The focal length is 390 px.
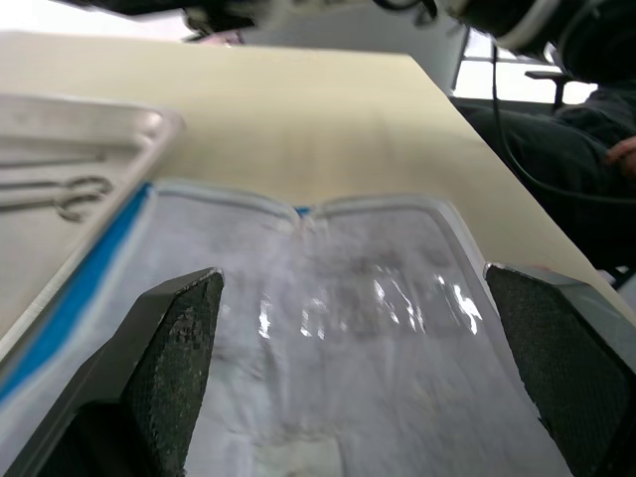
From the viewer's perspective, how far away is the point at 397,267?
0.189 metres

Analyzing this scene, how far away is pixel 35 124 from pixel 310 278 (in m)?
0.265

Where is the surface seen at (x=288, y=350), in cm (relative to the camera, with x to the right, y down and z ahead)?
(-1.1, 4.2, 14.6)

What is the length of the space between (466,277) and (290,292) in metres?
0.085

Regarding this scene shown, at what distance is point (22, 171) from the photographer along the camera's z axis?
0.269 m

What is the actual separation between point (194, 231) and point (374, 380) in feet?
0.373

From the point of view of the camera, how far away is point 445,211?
23.6cm

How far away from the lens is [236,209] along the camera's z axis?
0.712 feet

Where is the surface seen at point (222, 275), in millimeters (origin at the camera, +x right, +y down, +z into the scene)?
(-25, 10, 102)

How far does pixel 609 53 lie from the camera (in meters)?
0.249

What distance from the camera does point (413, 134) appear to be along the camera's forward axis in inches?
13.73

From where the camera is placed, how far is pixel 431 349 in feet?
0.501

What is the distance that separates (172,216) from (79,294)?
0.201 feet

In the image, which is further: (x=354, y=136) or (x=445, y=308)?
(x=354, y=136)

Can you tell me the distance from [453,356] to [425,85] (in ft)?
1.330

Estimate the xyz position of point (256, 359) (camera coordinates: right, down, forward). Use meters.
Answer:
(-0.022, 0.043, 0.141)

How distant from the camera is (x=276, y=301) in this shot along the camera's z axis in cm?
16.4

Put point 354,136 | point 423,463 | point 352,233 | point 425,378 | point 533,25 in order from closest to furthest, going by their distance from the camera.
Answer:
point 423,463
point 425,378
point 352,233
point 533,25
point 354,136

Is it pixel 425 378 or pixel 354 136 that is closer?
pixel 425 378

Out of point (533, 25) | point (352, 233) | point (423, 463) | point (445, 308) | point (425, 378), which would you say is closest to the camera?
point (423, 463)

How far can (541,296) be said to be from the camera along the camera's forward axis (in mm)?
78

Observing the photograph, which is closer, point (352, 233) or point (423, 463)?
point (423, 463)

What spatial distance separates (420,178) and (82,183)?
0.230 m
